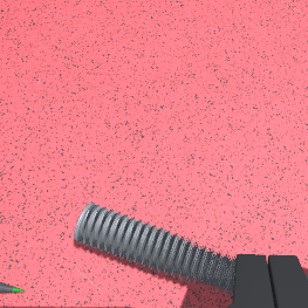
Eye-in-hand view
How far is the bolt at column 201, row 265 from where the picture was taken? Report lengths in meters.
Estimated at 0.190 m.
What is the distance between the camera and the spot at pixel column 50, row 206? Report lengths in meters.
It's about 0.233 m away.
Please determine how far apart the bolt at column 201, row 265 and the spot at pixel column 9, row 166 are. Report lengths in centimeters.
Estimated: 11.9 cm.
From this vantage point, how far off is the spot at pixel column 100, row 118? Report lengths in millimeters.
It's roughly 251 mm from the lens.
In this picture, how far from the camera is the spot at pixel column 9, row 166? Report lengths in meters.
Looks like 0.244 m.
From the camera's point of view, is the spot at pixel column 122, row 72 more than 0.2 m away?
Yes
